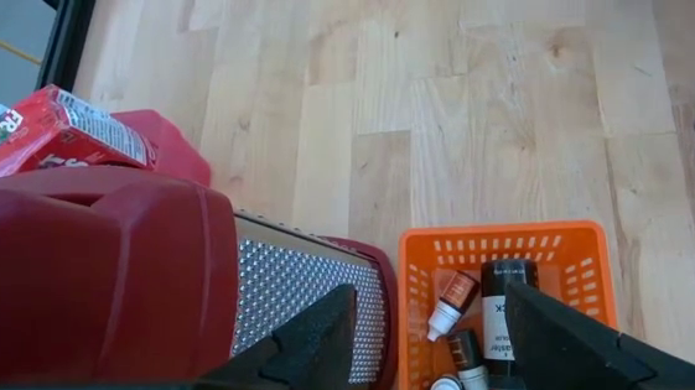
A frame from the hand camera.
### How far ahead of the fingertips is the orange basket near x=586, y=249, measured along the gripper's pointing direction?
11.3 cm in the pointing direction.

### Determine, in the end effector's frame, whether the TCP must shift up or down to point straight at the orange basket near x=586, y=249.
You'd move down.

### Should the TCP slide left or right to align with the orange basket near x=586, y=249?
For the orange basket near x=586, y=249, it's right.

